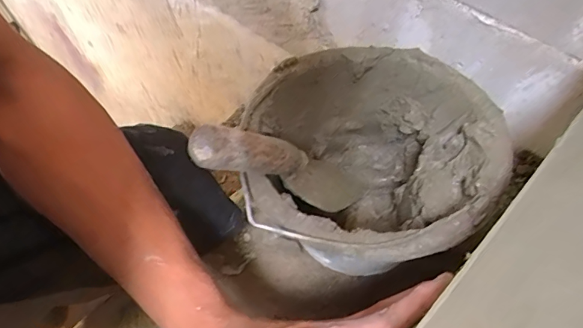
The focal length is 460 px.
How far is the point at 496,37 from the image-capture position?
50.8 cm

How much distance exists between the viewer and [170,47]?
110.1 centimetres

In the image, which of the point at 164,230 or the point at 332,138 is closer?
the point at 164,230

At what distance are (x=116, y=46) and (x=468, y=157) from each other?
1183mm

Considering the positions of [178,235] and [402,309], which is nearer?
[402,309]

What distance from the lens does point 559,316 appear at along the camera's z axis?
26.4 cm

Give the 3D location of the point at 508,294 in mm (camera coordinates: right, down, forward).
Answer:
(129, 78, 274)

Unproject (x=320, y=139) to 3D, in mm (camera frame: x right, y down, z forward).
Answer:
(35, -30, 551)

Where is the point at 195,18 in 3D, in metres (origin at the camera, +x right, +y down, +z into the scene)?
(-0.195, -0.297, 0.933)

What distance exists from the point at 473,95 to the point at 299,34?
1.159 feet

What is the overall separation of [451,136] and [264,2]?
1.387ft

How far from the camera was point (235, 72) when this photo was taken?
965mm

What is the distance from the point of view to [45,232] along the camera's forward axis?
45.5 centimetres

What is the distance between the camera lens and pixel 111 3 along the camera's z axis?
3.894ft

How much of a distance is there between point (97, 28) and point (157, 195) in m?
1.18

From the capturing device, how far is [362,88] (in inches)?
21.59

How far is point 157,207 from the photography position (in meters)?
0.35

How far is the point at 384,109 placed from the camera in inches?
21.49

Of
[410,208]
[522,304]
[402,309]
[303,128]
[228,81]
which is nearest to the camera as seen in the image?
[522,304]

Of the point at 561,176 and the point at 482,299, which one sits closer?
the point at 482,299

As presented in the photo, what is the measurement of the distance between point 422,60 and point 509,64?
108mm

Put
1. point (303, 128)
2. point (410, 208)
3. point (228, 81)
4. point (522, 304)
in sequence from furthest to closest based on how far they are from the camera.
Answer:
point (228, 81) > point (303, 128) > point (410, 208) > point (522, 304)

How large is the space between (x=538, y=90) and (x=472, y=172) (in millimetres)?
175
